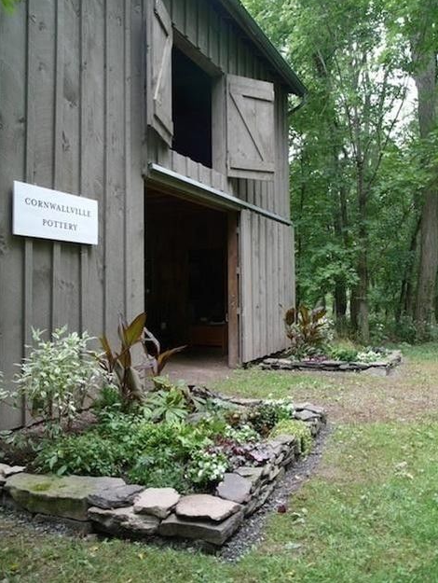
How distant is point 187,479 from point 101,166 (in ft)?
9.93

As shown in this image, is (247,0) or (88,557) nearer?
(88,557)

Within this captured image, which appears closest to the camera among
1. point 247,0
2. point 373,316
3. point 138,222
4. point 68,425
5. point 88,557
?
point 88,557

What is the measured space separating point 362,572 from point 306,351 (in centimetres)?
601

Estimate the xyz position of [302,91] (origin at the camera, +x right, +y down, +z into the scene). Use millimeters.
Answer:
(1603, -3834, 9422)

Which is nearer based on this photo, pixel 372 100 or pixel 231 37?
pixel 231 37

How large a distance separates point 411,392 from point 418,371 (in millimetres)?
1726

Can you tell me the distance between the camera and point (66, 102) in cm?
409

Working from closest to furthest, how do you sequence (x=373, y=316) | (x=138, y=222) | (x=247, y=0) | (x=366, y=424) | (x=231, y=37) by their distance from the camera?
(x=366, y=424) → (x=138, y=222) → (x=231, y=37) → (x=247, y=0) → (x=373, y=316)

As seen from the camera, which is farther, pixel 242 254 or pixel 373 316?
pixel 373 316

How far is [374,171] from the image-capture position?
1156 centimetres

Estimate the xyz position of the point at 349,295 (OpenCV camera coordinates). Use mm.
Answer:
(3956, 113, 14821)

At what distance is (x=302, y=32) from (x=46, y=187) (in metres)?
8.70

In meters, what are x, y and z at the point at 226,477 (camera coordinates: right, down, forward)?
(0.04, 1.00, 2.65)

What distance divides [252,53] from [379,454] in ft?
21.9

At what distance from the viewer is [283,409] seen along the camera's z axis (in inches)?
156

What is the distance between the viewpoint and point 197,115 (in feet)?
33.5

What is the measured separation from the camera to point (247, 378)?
257 inches

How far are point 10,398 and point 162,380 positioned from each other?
1.14 m

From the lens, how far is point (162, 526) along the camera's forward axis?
2254 millimetres

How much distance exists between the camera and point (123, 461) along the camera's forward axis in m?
2.89

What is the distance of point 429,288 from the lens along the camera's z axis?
12062 mm

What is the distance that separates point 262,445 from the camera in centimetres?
315
